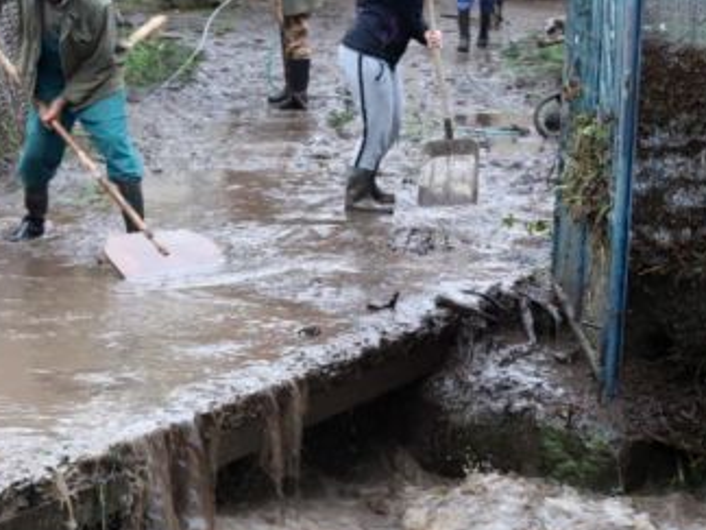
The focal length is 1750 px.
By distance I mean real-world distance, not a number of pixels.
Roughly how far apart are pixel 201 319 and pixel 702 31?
235 cm

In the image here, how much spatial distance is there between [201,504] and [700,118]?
2596mm

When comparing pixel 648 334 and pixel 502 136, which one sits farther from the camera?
pixel 502 136

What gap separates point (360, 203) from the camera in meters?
9.56

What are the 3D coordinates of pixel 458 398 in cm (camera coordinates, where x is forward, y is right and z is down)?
(719, 43, 54)

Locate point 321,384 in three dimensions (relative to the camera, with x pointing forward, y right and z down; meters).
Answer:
(6.63, -0.12, 0.45)

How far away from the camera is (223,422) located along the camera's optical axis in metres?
6.15

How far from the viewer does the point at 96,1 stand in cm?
847

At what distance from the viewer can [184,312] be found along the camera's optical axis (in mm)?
7463

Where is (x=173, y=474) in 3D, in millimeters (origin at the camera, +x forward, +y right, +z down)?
(5955, -612, 712)

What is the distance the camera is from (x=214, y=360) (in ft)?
21.9

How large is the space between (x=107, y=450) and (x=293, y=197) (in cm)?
458

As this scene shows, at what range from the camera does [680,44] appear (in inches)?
277

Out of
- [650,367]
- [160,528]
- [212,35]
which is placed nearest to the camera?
[160,528]

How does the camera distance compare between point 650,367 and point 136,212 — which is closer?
point 650,367

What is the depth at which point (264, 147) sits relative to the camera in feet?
38.8

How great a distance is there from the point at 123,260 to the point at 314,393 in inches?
72.0

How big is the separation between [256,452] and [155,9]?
442 inches

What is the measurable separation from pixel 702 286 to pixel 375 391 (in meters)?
1.39

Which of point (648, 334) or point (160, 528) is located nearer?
point (160, 528)

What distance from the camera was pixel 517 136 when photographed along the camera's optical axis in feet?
39.4

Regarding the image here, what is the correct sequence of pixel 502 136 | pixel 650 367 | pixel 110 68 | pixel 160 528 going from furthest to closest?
pixel 502 136 > pixel 110 68 > pixel 650 367 > pixel 160 528

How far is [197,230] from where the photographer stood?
920 cm
